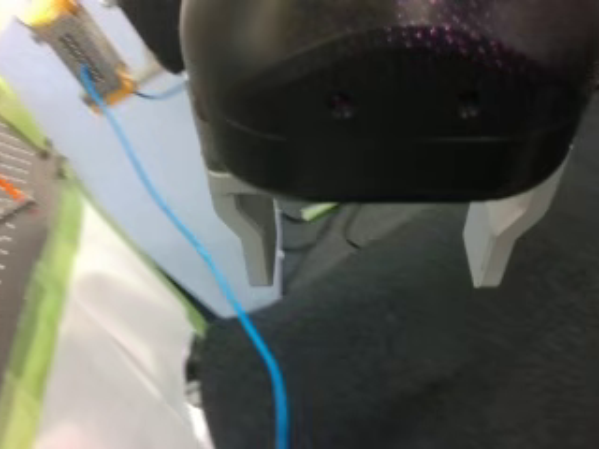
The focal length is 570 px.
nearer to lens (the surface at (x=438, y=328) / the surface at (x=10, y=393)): surface at (x=10, y=393)
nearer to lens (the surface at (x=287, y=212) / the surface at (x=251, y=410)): surface at (x=251, y=410)
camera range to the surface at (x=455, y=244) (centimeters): 81.2
